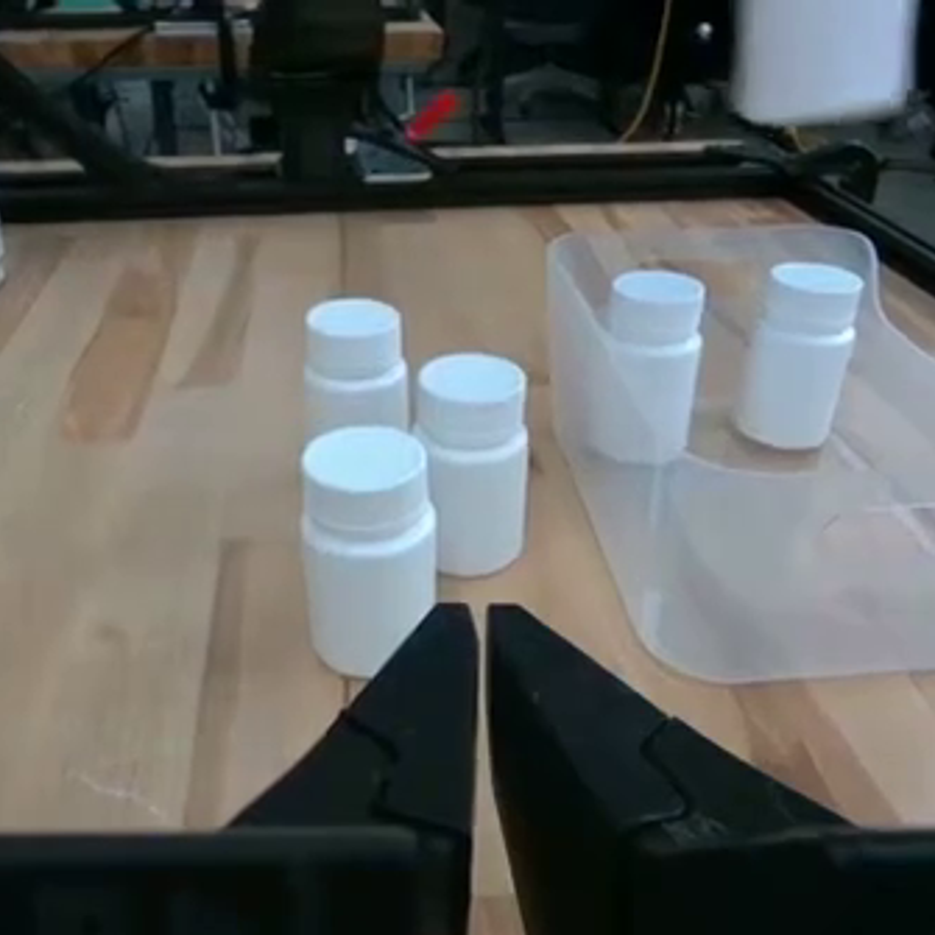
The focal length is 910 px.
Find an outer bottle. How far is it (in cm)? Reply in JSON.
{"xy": [467, 386], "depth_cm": 29.6}
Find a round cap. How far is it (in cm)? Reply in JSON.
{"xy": [350, 330], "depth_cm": 33.1}
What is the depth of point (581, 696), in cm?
8.0
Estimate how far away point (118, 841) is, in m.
0.036
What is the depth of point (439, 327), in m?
0.515
